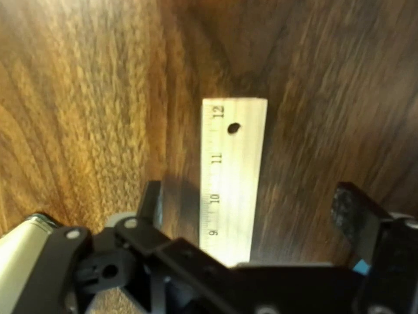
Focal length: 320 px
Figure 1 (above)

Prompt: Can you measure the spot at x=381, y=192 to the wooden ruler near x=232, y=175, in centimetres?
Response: 9

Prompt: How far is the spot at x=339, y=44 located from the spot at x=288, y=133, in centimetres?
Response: 5

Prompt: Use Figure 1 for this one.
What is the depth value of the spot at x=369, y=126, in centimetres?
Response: 17

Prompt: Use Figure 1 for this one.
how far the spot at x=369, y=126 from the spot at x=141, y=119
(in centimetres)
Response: 12

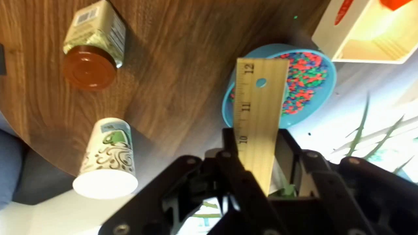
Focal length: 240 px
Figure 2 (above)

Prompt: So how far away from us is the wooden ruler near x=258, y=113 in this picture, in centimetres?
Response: 15

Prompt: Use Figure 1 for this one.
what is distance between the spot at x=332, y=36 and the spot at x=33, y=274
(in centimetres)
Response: 15

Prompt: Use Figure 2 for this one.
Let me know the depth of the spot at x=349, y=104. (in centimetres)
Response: 54

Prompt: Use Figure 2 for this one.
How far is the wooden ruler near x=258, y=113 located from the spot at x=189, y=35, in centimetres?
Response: 22

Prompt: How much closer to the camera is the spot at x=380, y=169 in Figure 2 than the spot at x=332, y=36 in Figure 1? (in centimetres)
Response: 4

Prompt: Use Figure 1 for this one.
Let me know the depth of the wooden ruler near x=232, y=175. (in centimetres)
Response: 17

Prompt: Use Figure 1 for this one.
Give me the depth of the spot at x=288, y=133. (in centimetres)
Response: 17

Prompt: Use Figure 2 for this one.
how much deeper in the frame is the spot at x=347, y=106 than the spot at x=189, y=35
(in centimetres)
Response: 21

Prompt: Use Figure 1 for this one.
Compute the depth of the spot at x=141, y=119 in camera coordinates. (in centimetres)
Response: 16

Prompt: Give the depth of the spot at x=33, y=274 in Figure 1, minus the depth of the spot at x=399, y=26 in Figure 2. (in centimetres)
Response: -28

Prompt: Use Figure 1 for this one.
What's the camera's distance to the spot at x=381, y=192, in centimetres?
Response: 19

